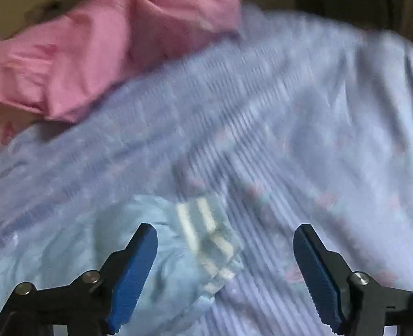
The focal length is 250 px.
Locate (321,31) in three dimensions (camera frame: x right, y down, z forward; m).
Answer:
(0.213, -0.257, 0.389)

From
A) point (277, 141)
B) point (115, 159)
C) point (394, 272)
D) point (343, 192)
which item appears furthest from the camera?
point (115, 159)

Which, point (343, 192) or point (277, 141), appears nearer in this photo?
point (343, 192)

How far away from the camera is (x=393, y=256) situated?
14.6 cm

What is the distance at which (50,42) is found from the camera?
1.447 ft

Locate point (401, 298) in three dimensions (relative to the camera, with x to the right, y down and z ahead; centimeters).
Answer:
(6.2, 4.4, 5.6)

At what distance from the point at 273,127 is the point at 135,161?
0.587 ft

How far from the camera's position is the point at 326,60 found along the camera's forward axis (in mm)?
332

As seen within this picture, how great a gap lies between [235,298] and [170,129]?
234mm

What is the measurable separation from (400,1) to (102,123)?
127.0 centimetres

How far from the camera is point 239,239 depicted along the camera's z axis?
0.689ft

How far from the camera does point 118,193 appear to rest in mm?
300

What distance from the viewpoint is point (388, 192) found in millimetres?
180

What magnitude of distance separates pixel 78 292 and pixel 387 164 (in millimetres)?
255

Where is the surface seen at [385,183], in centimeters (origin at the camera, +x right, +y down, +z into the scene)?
(16.1, 1.6, 18.7)

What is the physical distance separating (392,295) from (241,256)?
0.149 metres

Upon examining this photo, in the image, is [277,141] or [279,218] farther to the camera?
[277,141]

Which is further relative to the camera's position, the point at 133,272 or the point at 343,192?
the point at 343,192

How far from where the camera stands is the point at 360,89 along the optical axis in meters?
0.272

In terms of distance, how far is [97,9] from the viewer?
45.2 cm

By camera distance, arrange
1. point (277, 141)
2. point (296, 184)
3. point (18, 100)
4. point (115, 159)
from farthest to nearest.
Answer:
point (18, 100) > point (115, 159) > point (277, 141) > point (296, 184)

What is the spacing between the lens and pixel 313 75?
0.320 metres

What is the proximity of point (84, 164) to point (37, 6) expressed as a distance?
5.658 ft
